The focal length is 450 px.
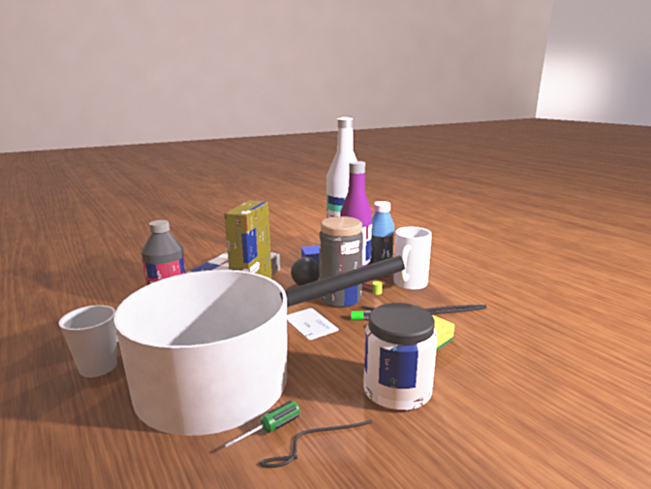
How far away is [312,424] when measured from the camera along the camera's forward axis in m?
0.516

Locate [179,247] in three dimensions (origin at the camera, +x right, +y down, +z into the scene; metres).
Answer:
(-0.245, 0.006, 0.760)

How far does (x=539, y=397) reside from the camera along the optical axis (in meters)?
0.555

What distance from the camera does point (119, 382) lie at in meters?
0.593

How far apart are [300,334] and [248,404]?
0.198 meters

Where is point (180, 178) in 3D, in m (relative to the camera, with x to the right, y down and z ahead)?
(-0.587, -0.269, 1.835)

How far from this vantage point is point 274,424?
49.7 centimetres

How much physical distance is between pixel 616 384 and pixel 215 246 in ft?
2.725

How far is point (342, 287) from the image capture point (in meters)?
0.592

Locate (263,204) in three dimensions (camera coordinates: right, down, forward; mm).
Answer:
(-105, -67, 754)

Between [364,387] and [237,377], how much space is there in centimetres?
16.3

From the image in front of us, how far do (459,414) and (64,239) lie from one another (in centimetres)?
102.9

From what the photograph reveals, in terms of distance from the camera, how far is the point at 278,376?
21.66 inches

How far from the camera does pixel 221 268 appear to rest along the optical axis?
2.806 ft

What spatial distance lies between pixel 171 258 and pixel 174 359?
311 millimetres

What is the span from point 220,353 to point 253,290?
176 mm

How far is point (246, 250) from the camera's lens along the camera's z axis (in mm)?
712

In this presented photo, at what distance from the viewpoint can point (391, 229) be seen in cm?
87.4
